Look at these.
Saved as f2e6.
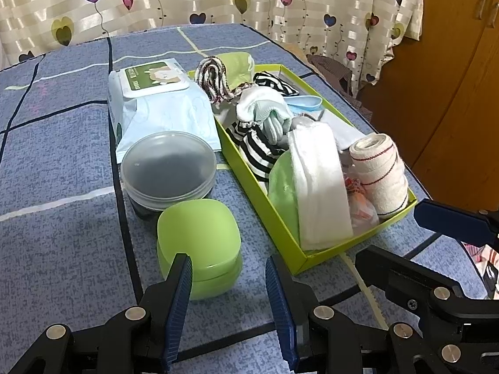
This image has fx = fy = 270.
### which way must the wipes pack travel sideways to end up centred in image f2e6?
right

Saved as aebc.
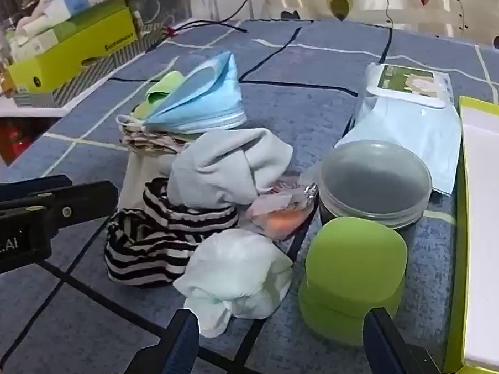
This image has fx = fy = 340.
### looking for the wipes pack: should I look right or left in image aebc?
right

